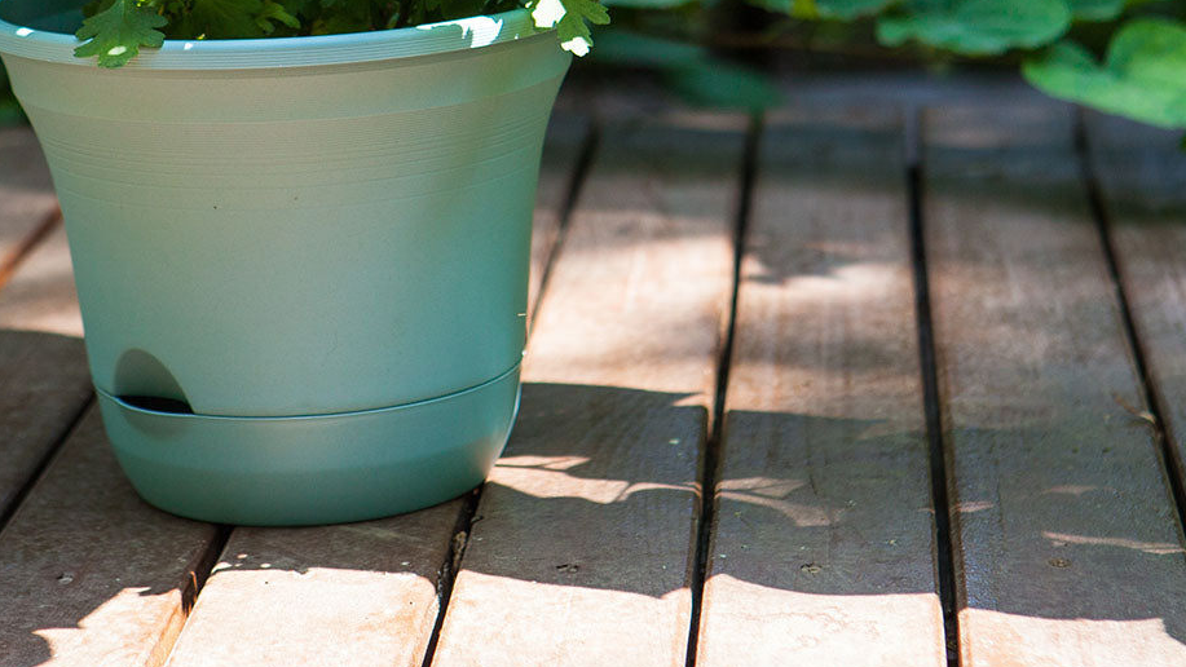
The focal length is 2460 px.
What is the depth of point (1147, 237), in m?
1.36
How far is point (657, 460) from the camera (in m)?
1.08
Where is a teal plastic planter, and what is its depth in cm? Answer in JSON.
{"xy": [292, 250], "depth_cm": 99.5}
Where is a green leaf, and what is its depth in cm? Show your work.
Location: (979, 18)
Edges: (876, 25), (1068, 12)
Apparent size = √((1068 − 876)² + (25 − 12)²) = 192 px
Real size ≈ 10.9 cm
Depth = focal length × real size ÷ apparent size = 2460 × 10.9 ÷ 192 = 139.7 cm
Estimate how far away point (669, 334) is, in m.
1.22
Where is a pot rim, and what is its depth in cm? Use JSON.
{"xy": [242, 53], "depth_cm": 95.4}
